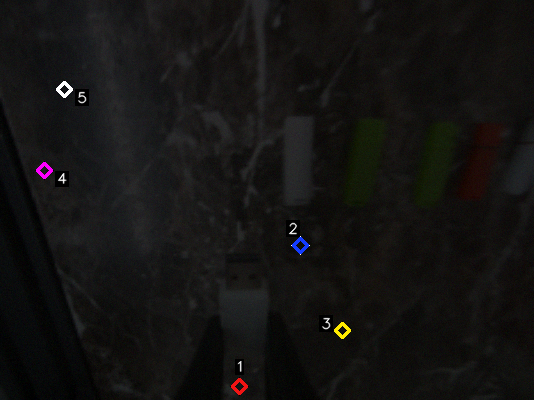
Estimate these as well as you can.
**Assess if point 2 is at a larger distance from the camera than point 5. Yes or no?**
yes

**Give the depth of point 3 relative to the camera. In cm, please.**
Point 3 is at a depth of 21.5 cm.

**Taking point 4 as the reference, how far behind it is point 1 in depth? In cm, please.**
In this image, point 1 is behind point 4 by roughly 8.0 cm.

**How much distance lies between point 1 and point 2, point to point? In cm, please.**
The segment joining point 1 and point 2 has a length of 13.9 cm.

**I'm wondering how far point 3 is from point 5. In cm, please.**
Point 5 and point 3 are 27.1 cm apart.

